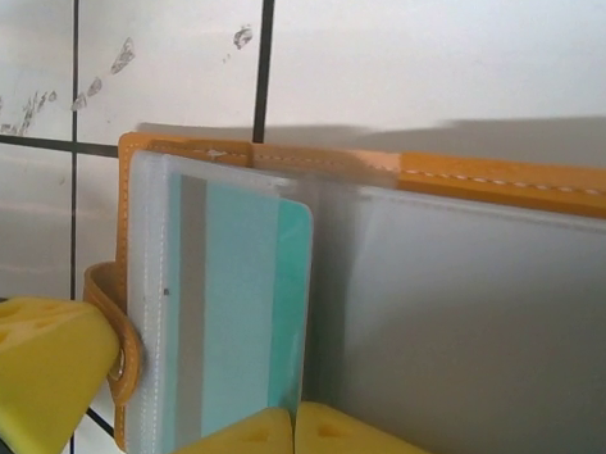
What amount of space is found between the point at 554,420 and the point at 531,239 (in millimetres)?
23

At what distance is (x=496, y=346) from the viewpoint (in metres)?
0.069

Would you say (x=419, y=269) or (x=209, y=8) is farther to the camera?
(x=209, y=8)

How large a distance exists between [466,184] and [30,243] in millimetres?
203

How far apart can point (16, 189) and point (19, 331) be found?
0.128m

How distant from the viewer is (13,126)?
0.227m

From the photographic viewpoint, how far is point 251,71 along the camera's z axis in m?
0.120

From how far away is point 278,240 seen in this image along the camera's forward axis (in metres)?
0.093

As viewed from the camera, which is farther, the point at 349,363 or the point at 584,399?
the point at 349,363

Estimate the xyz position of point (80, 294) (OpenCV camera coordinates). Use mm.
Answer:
(-85, 26, 189)

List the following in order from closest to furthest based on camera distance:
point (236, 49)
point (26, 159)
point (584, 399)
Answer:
point (584, 399)
point (236, 49)
point (26, 159)

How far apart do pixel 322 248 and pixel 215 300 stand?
0.032 m

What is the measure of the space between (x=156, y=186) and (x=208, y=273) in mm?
31

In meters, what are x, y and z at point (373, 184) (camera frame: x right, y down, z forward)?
(0.013, -0.008, 0.095)

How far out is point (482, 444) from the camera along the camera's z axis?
0.071 meters

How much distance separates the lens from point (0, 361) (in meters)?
0.113

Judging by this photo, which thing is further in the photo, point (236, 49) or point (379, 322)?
point (236, 49)

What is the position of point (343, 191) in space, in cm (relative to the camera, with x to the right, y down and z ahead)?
(0.7, -0.6, 8.7)

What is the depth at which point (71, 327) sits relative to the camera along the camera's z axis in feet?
0.425

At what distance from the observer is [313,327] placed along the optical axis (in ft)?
0.307

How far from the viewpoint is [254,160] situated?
0.118 m

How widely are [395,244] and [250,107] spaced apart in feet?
0.191

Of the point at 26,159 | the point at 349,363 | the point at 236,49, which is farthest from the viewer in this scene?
the point at 26,159
